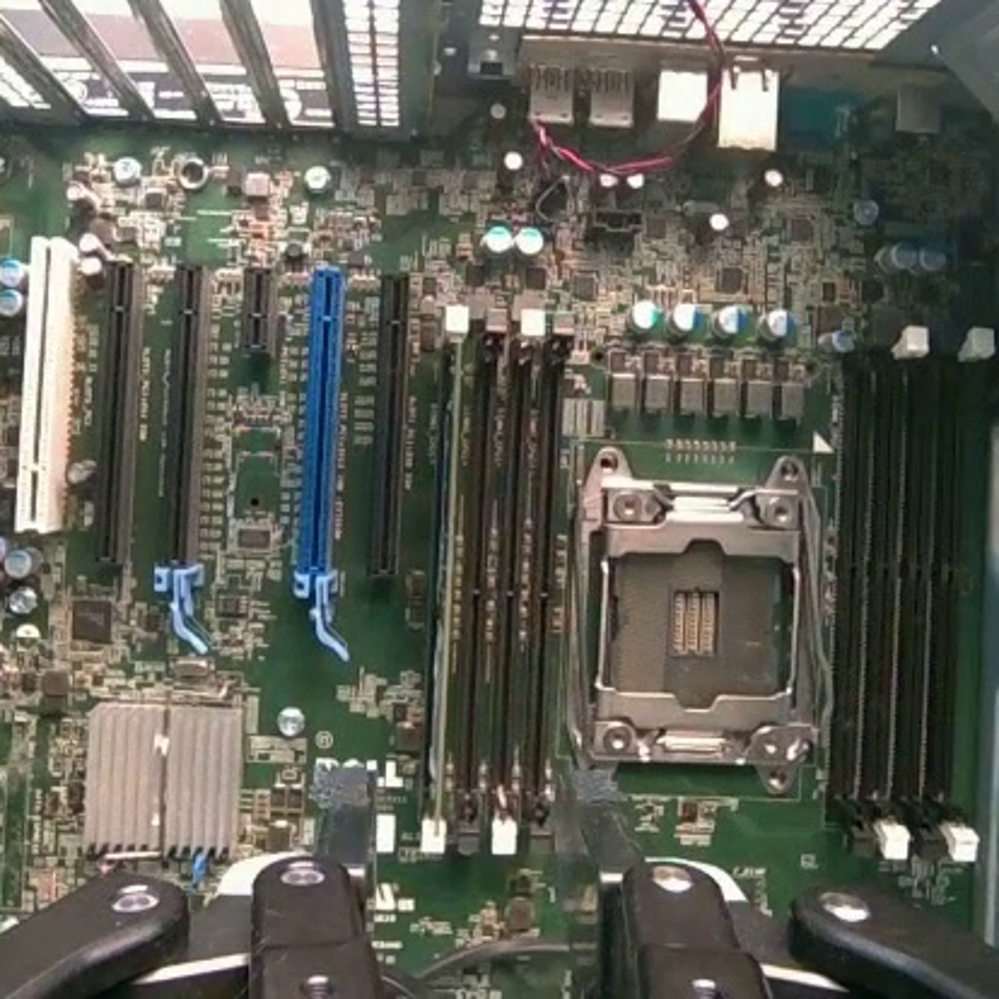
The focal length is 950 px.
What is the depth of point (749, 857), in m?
0.29
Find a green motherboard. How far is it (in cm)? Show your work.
Location: (464, 445)
Endpoints: (468, 140), (507, 932)
Apparent size = √((507 − 468)² + (932 − 140)²) = 793 px
True size ≈ 24.4 cm
Distance = focal length × true size ÷ apparent size = 950 × 24.4 ÷ 793 = 29.2 cm
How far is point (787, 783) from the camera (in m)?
0.29
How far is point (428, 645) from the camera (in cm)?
28.8
